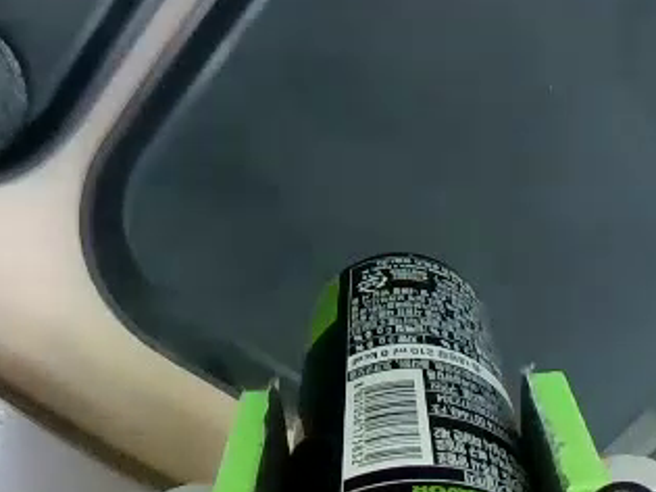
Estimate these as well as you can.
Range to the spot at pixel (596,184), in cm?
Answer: 27
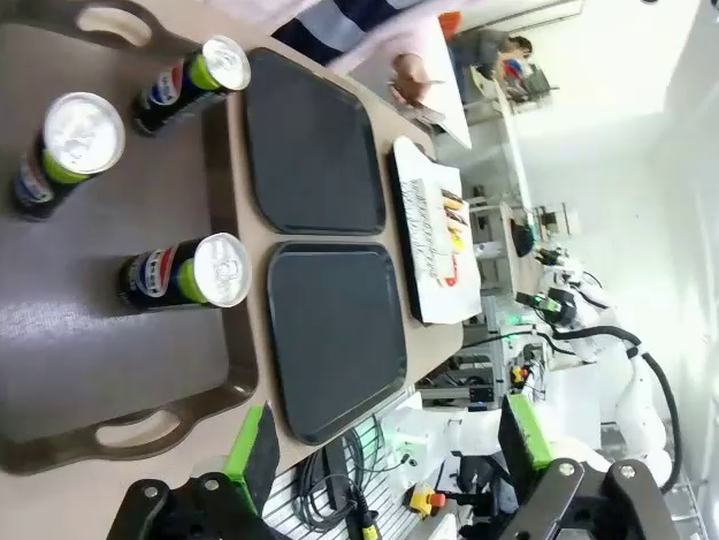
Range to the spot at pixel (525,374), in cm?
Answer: 247
